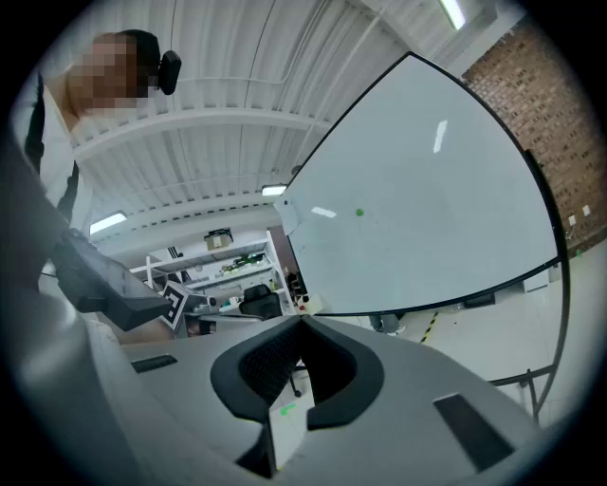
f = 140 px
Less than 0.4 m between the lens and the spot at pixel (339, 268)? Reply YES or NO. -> NO.
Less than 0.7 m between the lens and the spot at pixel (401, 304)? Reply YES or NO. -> YES.
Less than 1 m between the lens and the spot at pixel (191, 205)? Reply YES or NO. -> NO.
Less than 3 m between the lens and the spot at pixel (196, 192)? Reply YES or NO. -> YES.
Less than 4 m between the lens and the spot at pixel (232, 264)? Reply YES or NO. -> YES.
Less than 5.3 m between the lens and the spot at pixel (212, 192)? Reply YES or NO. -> YES.
